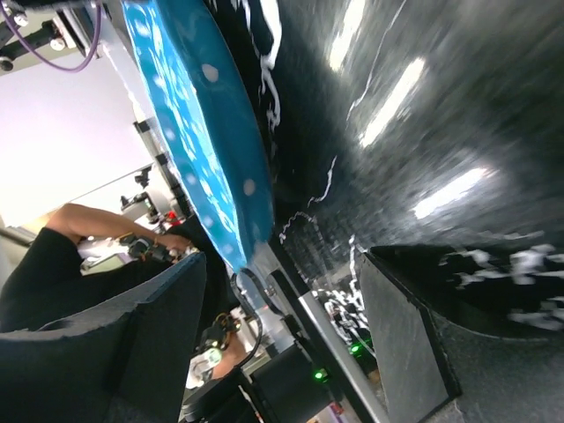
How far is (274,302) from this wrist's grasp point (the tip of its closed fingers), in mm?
241

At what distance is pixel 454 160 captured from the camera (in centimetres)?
8.3

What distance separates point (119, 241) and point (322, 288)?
0.876 metres

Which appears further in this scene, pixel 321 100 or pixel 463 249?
pixel 321 100

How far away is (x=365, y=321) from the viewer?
0.194 m

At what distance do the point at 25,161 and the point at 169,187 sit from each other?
1.999 m

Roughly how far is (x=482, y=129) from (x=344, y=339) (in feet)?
0.688

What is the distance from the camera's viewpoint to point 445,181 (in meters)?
0.089

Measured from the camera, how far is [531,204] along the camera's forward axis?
71 mm

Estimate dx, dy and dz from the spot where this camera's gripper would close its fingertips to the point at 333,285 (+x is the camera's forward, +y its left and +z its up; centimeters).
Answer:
(6.2, -3.1, -2.3)

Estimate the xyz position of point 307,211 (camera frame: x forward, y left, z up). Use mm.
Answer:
(187, -12, 2)

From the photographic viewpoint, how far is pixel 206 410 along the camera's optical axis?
27.0 centimetres

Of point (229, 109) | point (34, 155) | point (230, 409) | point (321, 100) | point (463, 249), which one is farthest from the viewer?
point (34, 155)

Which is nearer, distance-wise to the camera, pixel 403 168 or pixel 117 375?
pixel 117 375

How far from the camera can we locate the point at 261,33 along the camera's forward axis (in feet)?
0.446

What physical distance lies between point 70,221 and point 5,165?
1.956 metres

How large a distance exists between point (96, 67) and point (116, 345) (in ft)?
9.625

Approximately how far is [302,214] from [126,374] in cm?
13.5

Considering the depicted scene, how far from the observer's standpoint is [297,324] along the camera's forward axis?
32.7 cm

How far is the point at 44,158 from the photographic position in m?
2.391

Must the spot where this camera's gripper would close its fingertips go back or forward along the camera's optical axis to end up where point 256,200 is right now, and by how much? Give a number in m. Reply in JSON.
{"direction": "forward", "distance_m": 0.019}

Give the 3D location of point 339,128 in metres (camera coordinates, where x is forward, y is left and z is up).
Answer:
(0.120, -0.019, 0.030)

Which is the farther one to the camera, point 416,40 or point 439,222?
point 439,222

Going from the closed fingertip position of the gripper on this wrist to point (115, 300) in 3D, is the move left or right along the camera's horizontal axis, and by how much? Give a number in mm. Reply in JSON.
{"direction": "left", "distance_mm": 44}

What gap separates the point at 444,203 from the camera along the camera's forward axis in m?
0.093

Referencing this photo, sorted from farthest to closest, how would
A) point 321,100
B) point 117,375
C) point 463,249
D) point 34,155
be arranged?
point 34,155 → point 321,100 → point 463,249 → point 117,375

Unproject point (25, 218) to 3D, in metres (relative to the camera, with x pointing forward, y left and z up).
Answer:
(2.434, 1.858, -0.020)
